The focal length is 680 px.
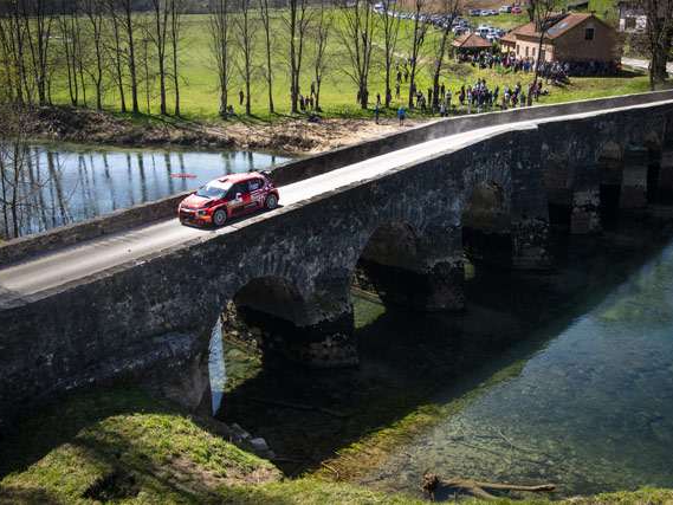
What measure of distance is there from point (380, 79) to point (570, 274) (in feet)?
144

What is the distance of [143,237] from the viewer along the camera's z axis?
67.0 feet

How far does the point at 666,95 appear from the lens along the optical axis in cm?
5069

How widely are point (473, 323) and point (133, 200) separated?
75.5ft

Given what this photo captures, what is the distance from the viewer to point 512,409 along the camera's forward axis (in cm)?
2136

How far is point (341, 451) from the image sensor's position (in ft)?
61.5

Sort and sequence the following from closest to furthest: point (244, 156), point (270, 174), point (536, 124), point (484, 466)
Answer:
point (484, 466)
point (270, 174)
point (536, 124)
point (244, 156)

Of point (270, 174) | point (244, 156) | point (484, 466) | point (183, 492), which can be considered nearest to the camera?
point (183, 492)

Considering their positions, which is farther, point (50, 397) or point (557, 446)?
point (557, 446)

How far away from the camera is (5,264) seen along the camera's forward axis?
59.5 ft

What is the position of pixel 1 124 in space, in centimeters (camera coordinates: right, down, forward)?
(-1385, -529, 2800)

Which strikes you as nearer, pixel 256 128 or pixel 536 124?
pixel 536 124

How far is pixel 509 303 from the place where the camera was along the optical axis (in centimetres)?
2968

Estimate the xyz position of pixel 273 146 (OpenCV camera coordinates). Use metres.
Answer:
(-5.10, -8.66, 55.50)

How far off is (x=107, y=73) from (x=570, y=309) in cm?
5700

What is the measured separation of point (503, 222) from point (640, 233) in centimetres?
1120

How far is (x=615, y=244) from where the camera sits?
3712cm

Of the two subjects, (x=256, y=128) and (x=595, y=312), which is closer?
(x=595, y=312)

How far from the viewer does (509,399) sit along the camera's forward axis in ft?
72.2

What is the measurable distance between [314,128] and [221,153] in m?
8.05

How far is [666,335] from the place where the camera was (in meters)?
26.5

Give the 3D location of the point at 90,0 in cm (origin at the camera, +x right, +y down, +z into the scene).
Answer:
(-2397, -2455, 6612)

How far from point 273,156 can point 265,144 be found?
2.08 metres
